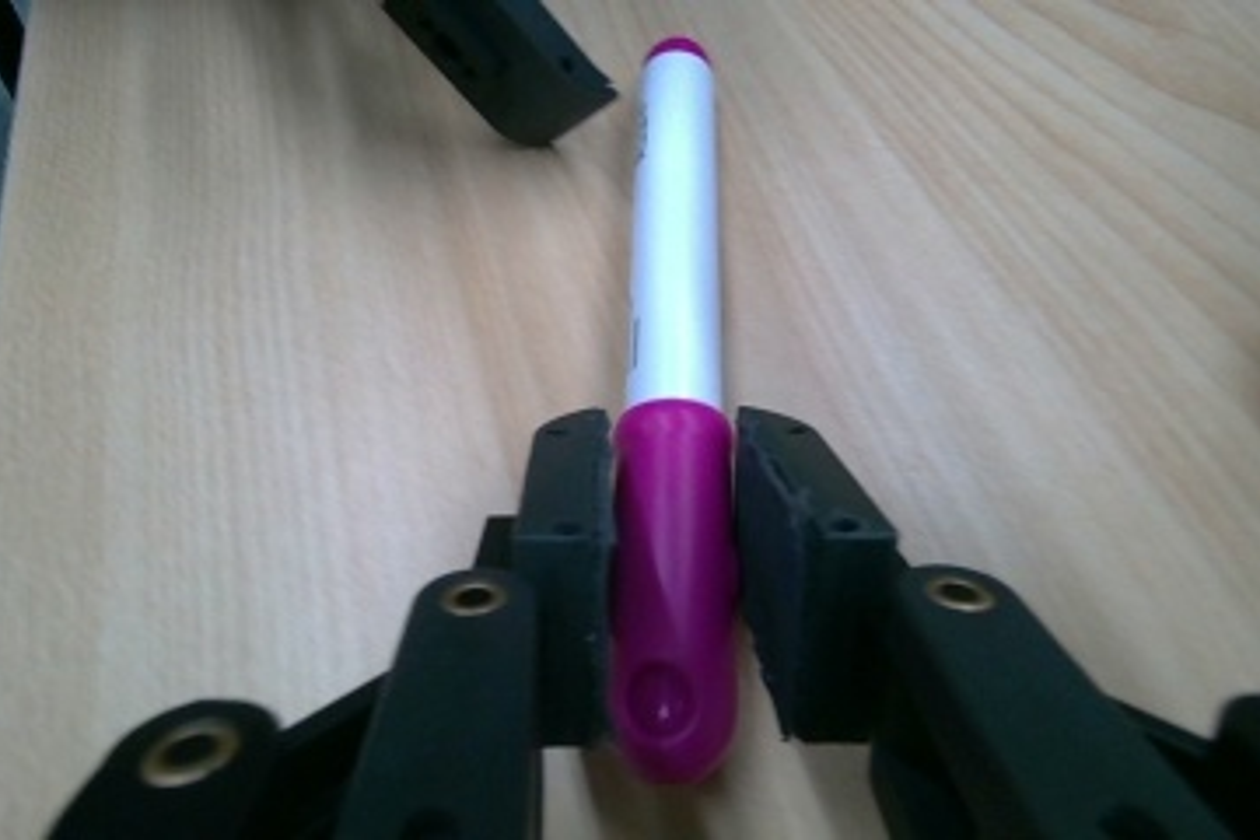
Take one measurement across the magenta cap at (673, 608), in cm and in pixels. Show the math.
True size ≈ 4.1 cm
Edges: (673, 400), (673, 782)
Apparent size = 782 − 400 = 382 px
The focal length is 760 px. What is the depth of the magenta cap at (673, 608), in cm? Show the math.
Depth = focal length × true size ÷ apparent size = 760 × 4.1 ÷ 382 = 8.2 cm
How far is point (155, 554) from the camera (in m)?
0.110
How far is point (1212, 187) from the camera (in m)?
0.147
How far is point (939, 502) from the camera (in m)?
0.114
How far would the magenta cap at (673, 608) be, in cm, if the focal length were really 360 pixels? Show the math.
Depth = focal length × true size ÷ apparent size = 360 × 4.1 ÷ 382 = 3.9 cm
